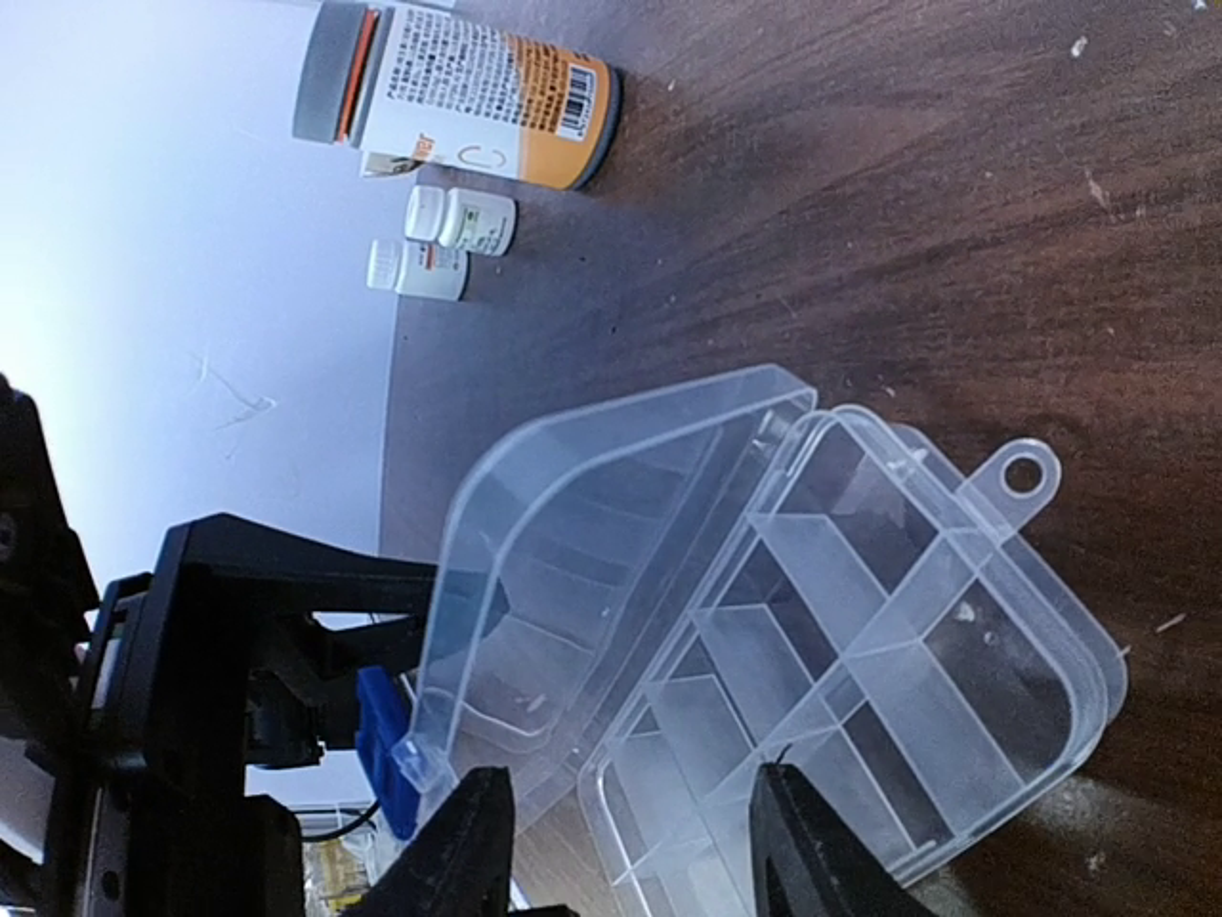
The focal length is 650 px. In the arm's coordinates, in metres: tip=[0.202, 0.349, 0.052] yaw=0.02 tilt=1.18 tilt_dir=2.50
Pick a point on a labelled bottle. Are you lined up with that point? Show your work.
Labelled bottle: pixel (472, 220)
Going straight down, the gripper lands at: (815, 757)
Offset right in the image ~ -0.173 m
Offset up in the image ~ 0.200 m
Image right, in the arm's axes = (cos(yaw), sin(yaw)) = (cos(0.02), sin(0.02)) = (1.000, 0.020)
Image up, in the arm's axes = (-sin(yaw), cos(yaw)) = (-0.020, 1.000)
Move = offset right * image right + offset up * image up = -0.173 * (1.000, 0.020) + 0.200 * (-0.020, 1.000) = (-0.177, 0.197) m
Goal = tip + move = (0.202, 0.349) + (-0.177, 0.197) = (0.025, 0.546) m
Distance to move = sqrt((-0.177)**2 + 0.197**2) = 0.265 m
Lined up (within 0.02 m)? 0.265 >= 0.02, so no
